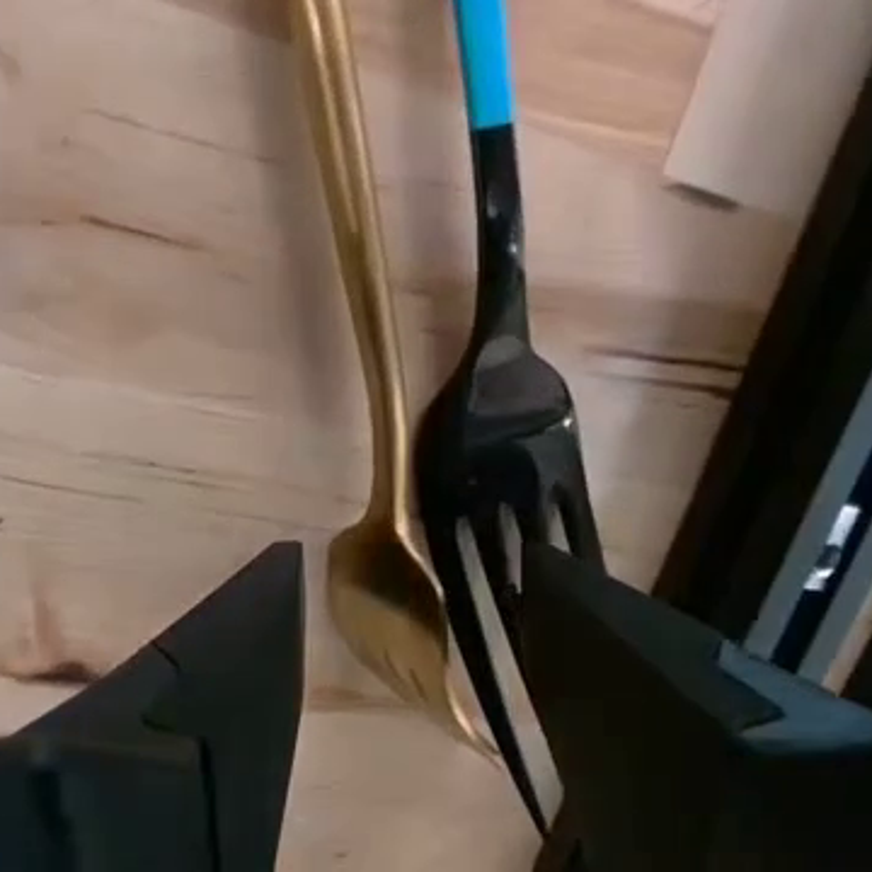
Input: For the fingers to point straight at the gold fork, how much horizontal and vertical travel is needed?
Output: 0.2in left, 0.1in down
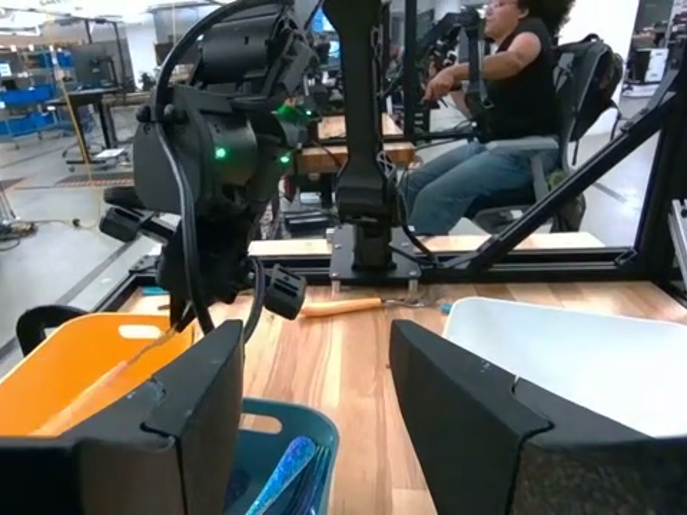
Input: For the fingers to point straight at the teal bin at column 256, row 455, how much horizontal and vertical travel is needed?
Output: 1.1in left, 8.1in down
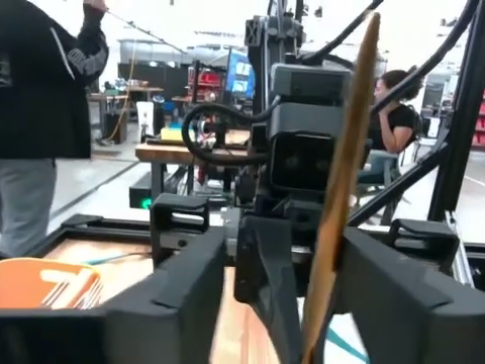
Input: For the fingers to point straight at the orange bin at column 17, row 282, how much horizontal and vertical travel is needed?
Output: 12.0in left, 7.7in down
